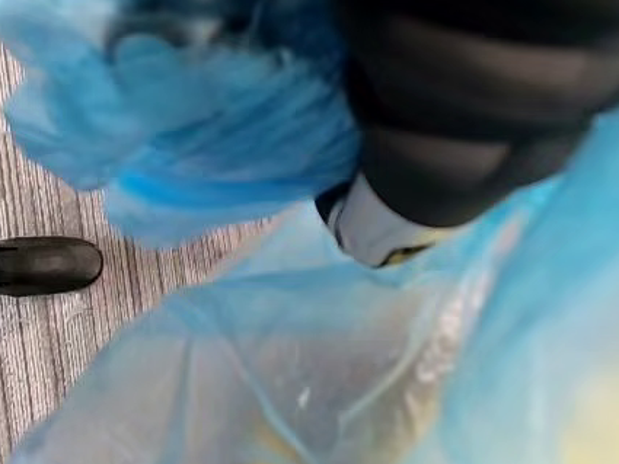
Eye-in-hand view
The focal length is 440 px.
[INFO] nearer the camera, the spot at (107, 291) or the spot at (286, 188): spot at (286, 188)
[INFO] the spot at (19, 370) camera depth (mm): 534
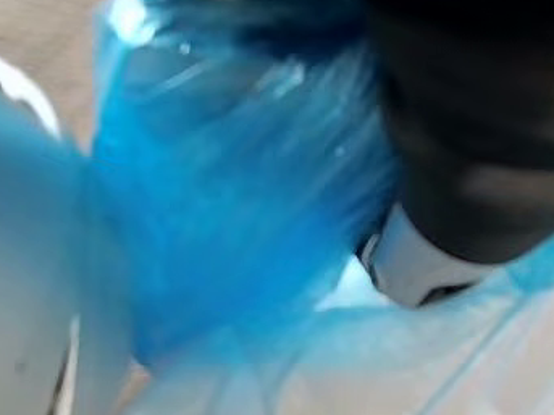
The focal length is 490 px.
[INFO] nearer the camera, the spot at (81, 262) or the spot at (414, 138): spot at (414, 138)
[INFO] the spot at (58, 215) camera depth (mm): 81
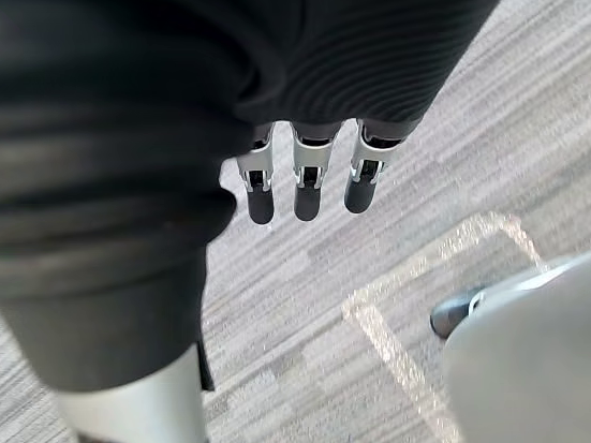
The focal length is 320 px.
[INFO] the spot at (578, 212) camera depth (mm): 493
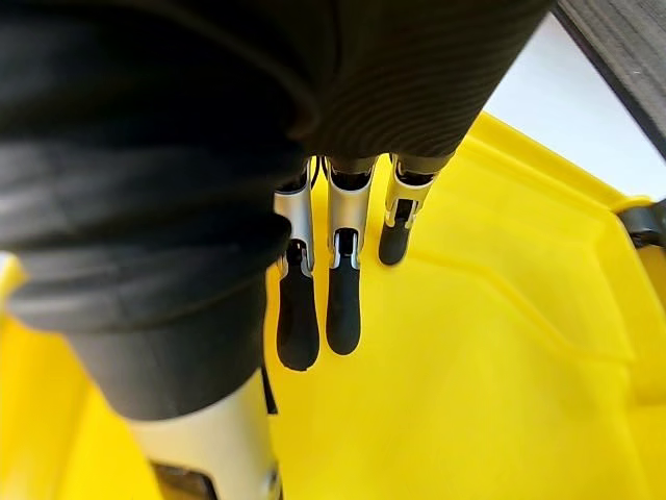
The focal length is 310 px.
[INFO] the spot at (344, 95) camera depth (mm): 62
